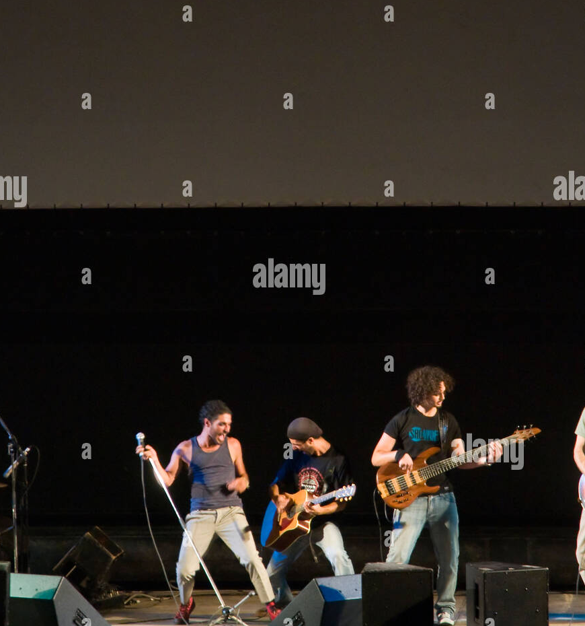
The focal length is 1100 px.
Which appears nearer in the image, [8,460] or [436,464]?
[436,464]

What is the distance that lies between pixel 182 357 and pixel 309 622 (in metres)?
4.53

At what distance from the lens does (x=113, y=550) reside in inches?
375

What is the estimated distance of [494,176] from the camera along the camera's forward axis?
10.2 metres

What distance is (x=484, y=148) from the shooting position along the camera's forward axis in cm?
1019

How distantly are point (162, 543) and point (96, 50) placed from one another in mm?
4782

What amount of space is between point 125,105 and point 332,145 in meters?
1.98

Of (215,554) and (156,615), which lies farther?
(215,554)

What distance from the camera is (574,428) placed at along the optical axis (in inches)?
426

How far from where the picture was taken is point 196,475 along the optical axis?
28.6 feet

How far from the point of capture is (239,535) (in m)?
8.59

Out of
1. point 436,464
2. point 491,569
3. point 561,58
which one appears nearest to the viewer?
point 491,569

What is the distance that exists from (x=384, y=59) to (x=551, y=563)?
199 inches

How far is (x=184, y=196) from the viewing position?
1041 cm

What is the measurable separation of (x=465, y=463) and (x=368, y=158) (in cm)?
337

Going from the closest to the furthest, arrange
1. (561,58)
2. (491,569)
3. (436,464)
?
(491,569) < (436,464) < (561,58)

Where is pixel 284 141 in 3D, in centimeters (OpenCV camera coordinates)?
(-8, -162, 1034)

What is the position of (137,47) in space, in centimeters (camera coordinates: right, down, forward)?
(-145, -248, 1024)

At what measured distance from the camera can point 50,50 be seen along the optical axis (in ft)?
33.6

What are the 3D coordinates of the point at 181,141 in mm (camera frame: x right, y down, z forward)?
(-1041, -1617, 10302)

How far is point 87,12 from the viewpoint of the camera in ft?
33.6

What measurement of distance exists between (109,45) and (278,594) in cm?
522

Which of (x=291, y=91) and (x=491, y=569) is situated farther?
(x=291, y=91)
